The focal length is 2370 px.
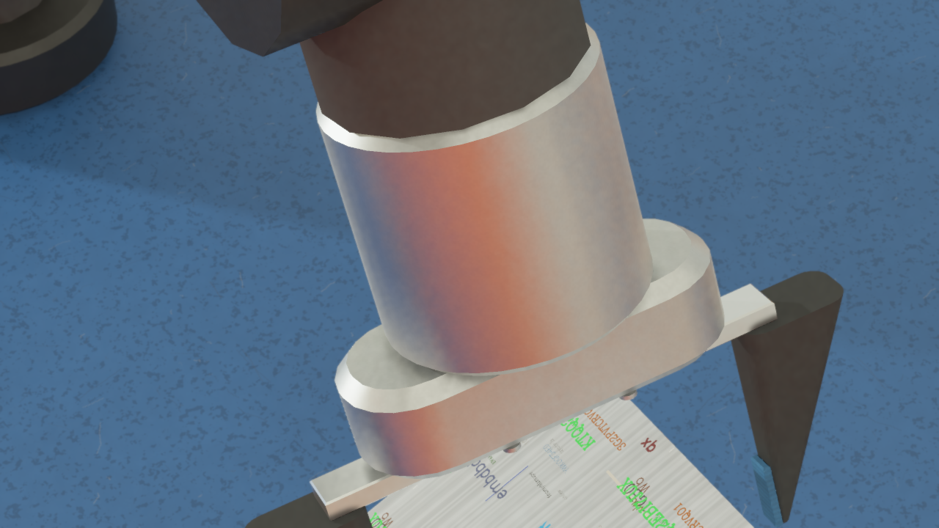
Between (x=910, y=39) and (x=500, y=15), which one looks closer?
(x=500, y=15)

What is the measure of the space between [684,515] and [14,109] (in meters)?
0.52

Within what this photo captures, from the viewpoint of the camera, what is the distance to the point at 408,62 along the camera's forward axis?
54.4 centimetres

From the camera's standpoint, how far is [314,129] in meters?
1.06

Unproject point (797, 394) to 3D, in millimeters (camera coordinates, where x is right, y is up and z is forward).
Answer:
(90, -36, 653)

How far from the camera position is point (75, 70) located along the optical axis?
108.0cm

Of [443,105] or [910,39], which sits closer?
[443,105]

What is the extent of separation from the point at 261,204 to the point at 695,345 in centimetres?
44.2

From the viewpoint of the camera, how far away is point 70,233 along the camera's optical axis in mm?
1022

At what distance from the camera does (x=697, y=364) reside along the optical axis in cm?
95.4

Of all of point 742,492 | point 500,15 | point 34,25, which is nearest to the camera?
point 500,15

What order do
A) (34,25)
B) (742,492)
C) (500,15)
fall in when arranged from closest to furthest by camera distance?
(500,15), (742,492), (34,25)

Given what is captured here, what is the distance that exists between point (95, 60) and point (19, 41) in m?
0.04

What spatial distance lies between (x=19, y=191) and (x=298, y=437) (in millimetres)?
196

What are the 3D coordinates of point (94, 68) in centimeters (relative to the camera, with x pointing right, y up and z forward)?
(-17.3, 9.0, 109.1)

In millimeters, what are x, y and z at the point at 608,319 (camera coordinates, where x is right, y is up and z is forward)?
(34, -14, 586)

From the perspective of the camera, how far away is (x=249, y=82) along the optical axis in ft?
3.57

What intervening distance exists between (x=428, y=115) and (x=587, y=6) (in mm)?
577

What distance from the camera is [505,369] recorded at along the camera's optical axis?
1.915ft

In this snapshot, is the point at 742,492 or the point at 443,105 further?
the point at 742,492

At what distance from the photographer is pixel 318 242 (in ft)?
3.32

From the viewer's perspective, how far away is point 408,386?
0.59m

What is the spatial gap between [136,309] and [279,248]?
2.63 inches
